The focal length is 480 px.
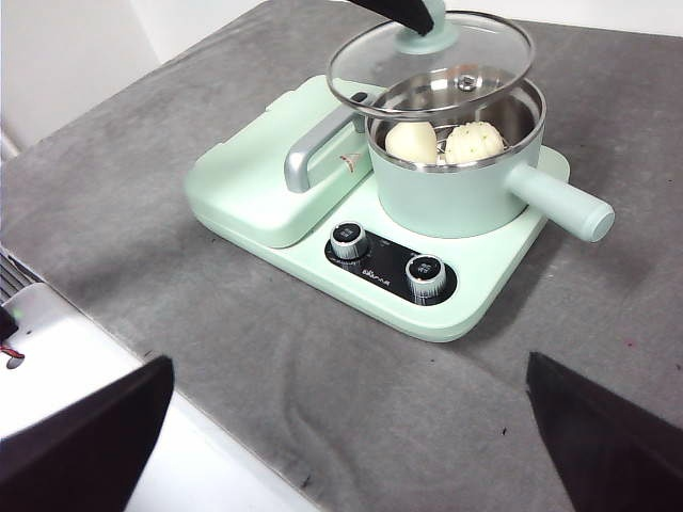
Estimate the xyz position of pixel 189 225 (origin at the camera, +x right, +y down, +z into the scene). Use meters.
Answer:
(-0.204, -0.037, 0.613)

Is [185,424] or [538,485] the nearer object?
[538,485]

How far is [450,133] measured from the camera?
440mm

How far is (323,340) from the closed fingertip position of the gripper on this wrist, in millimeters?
342

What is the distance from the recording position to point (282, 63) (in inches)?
34.31

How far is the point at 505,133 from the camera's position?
44.0cm

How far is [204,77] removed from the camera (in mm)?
888

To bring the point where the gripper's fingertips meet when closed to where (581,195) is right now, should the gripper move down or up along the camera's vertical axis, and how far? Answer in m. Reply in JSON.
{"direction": "up", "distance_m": 0.074}

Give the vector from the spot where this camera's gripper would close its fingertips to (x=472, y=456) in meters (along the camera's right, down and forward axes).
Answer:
(0.092, 0.124, 0.244)

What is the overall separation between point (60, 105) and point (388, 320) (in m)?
1.46

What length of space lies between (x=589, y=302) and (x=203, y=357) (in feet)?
1.20

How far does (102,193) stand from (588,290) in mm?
639

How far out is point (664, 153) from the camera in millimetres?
543

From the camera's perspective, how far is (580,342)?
1.354 ft

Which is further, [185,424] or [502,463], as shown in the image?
[185,424]

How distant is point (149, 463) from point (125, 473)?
0.36m

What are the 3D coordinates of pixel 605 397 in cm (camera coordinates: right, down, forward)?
(5.1, 2.8, 9.6)

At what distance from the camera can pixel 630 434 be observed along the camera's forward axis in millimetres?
83

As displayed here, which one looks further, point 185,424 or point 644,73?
point 644,73

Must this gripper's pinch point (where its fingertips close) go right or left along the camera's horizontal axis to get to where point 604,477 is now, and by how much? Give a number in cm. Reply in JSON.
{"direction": "right", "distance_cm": 4.7}

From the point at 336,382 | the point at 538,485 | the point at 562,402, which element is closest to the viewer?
the point at 562,402

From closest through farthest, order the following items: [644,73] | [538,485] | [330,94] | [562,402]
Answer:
[562,402] → [538,485] → [330,94] → [644,73]

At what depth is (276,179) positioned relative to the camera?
1.626 feet

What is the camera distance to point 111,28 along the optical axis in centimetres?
146.4

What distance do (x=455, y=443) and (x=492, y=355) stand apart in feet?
0.28

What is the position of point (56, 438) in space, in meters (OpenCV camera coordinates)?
(-0.050, 0.032, 0.082)

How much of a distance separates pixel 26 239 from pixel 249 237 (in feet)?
1.23
